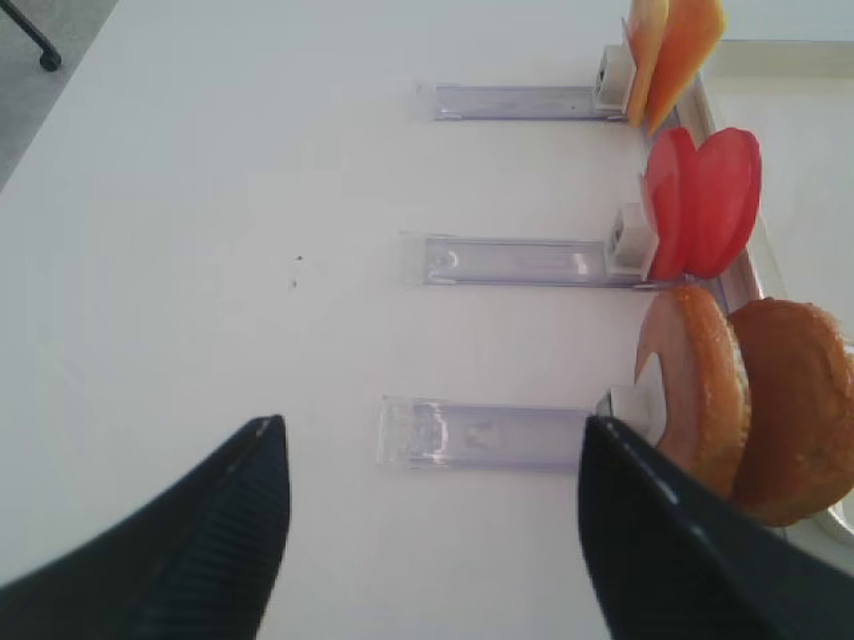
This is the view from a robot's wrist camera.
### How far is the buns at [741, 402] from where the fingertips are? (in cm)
16.0 centimeters

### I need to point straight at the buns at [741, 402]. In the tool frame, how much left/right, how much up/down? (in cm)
right 11.2 centimeters; down 5.3 centimeters

